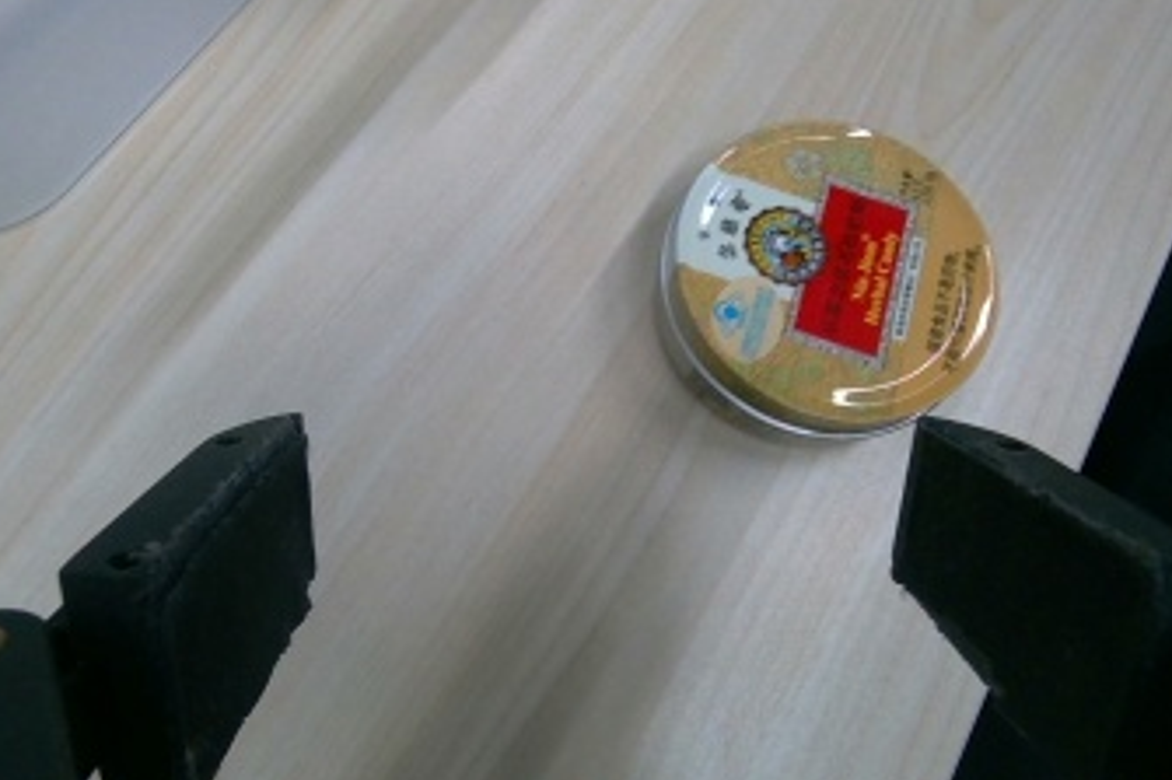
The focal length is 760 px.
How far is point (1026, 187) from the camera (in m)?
0.195
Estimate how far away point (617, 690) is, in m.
0.157
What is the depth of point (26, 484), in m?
0.160
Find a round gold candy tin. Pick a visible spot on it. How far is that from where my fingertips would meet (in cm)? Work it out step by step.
Where the fingertips would meet: pixel (603, 460), depth ≈ 11.4 cm
Round gold candy tin: pixel (830, 271), depth ≈ 15.8 cm
Forward = object depth - fingertip depth = 15.8 - 11.4 = 4.4 cm
Right of the fingertips ≈ 5.1 cm
Down from the fingertips ≈ -3.6 cm
Total distance = sqrt(forward^2 + right^2 + down^2) = sqrt(4.4^2 + 5.1^2 + (-3.6)^2) = 7.6 cm
